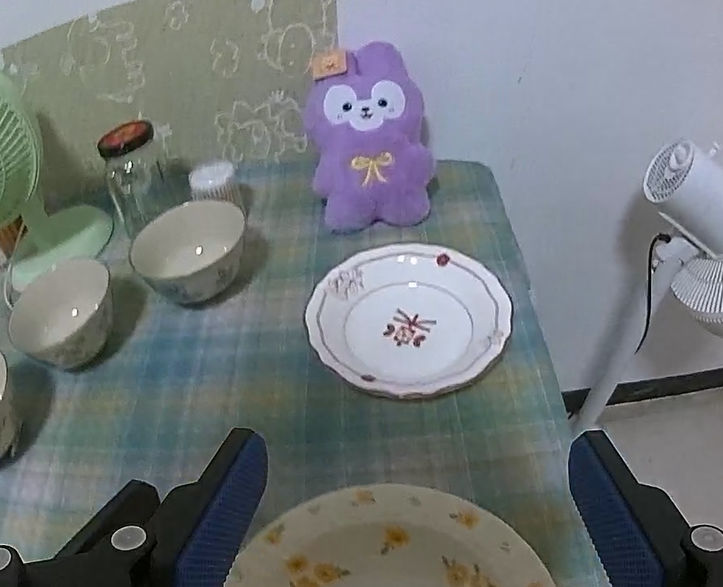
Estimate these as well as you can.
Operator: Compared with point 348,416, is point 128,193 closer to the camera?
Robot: no
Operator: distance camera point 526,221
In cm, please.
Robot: about 73.8 centimeters
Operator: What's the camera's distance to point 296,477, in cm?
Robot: about 35.1 centimeters
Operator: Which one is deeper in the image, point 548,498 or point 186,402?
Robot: point 186,402
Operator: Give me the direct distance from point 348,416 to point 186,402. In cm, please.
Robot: about 14.6 centimeters
